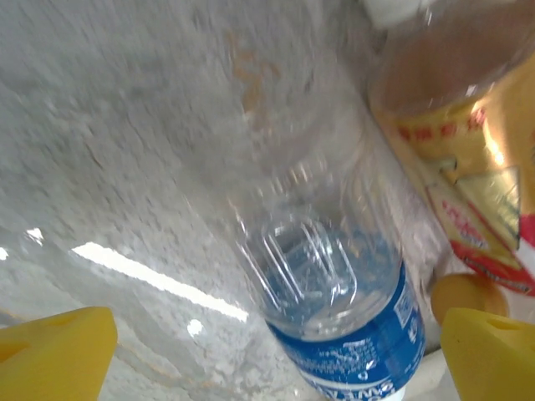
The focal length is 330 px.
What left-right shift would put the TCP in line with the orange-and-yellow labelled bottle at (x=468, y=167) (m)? That's 0.074 m right.
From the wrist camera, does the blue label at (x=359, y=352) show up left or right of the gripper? Right, judging by the image.
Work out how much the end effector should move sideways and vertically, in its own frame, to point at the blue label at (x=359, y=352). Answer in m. Aligning the claw with the blue label at (x=359, y=352) in the gripper's frame takes 0.032 m right and 0.033 m down.
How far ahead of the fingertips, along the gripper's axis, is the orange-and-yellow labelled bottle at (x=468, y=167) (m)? The orange-and-yellow labelled bottle at (x=468, y=167) is 0.051 m ahead.
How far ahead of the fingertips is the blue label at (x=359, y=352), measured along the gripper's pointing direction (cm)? 1.7 cm more.
